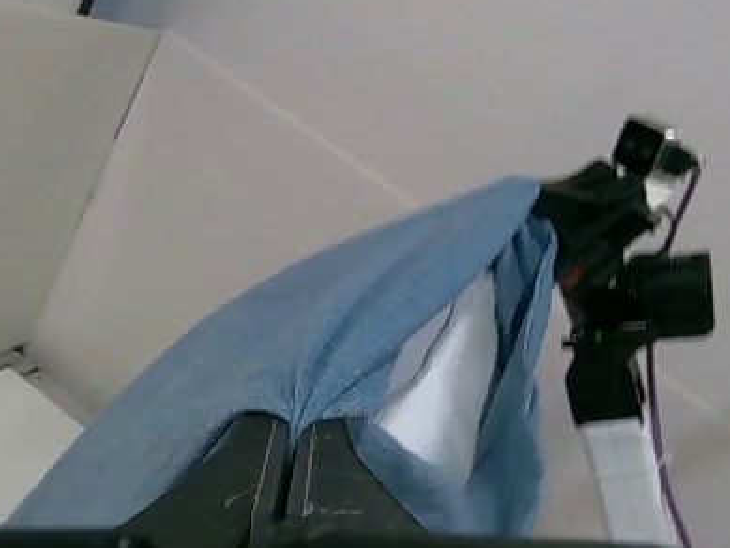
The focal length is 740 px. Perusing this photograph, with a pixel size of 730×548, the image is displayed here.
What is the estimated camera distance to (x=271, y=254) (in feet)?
3.367

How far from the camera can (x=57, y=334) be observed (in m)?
1.162

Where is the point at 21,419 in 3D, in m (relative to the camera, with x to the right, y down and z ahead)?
(-0.496, 0.209, 1.022)

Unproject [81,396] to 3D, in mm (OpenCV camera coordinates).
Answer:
(-455, 197, 1147)

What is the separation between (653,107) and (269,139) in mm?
467

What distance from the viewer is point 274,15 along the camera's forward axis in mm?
941

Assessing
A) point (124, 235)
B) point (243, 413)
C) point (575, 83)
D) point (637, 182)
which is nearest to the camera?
point (243, 413)

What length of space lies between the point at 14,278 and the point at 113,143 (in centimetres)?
23.9

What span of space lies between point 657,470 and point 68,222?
844 millimetres

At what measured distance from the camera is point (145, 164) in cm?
104.9

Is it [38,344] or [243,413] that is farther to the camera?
[38,344]

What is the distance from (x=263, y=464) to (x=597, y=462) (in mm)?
613

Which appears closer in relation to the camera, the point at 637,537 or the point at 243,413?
the point at 243,413

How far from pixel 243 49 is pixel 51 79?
9.66 inches

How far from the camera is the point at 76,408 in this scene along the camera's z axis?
3.664ft

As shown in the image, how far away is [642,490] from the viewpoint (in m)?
0.646

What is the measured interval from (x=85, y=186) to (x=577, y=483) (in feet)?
2.586

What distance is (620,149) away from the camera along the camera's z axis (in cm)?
62.9

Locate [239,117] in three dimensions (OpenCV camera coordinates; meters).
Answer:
(-0.168, -0.207, 0.990)

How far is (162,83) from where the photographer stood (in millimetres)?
1009

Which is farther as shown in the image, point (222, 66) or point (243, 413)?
point (222, 66)

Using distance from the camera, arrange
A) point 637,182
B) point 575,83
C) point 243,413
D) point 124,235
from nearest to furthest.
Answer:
point 243,413 → point 637,182 → point 575,83 → point 124,235

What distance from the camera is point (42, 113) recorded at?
0.858m
